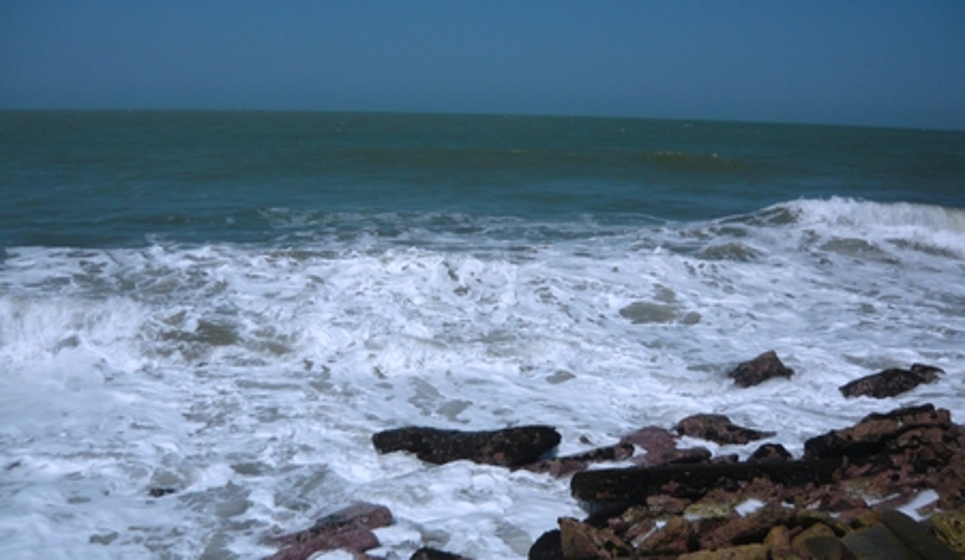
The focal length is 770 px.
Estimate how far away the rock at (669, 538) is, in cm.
327.1
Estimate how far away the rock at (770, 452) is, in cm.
454.9
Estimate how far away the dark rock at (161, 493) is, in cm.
459.0
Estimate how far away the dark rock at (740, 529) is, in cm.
329.9
